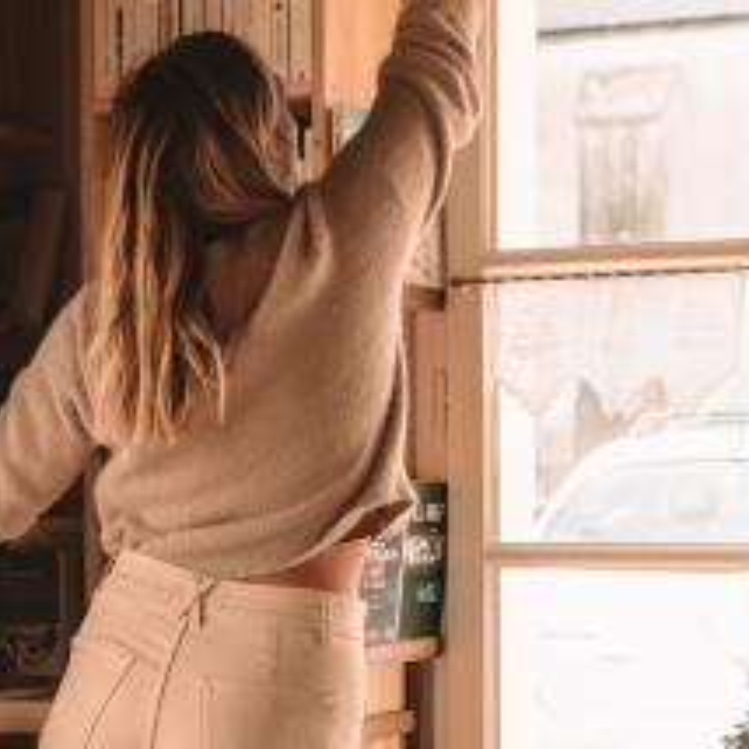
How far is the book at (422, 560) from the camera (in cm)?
392.6
